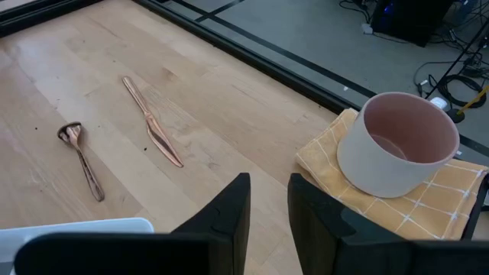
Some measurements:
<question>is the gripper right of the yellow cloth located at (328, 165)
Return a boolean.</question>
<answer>false</answer>
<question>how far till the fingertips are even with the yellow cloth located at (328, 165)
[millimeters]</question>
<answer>about 185 mm</answer>
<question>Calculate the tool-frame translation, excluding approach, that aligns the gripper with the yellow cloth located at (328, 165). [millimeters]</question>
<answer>94 mm right / 85 mm down</answer>
